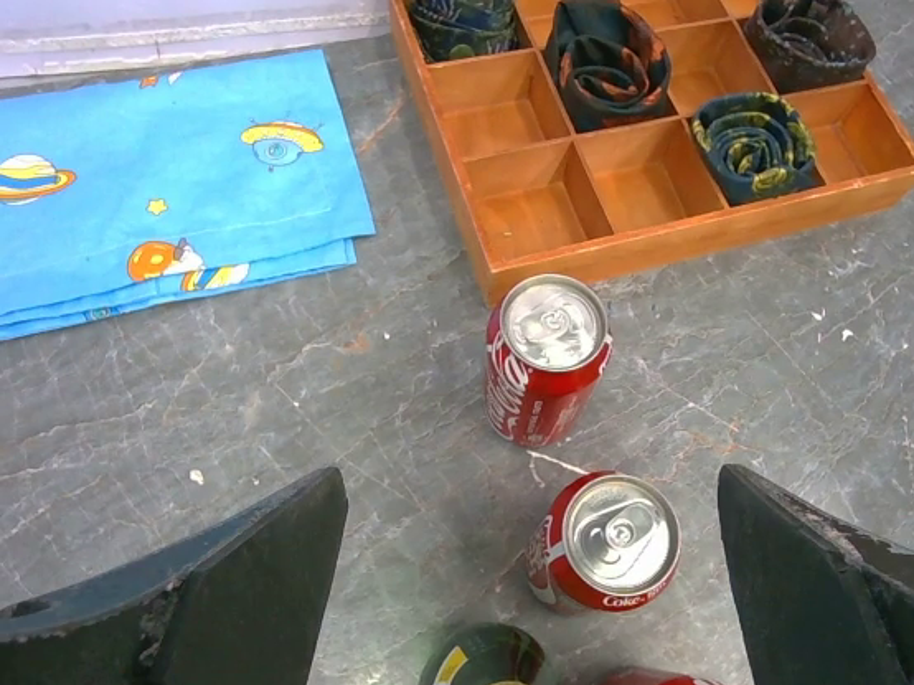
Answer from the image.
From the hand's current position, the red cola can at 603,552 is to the right.
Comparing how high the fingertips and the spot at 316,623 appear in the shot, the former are higher.
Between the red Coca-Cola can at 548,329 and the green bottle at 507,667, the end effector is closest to the green bottle.
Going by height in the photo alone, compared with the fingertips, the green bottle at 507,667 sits lower.
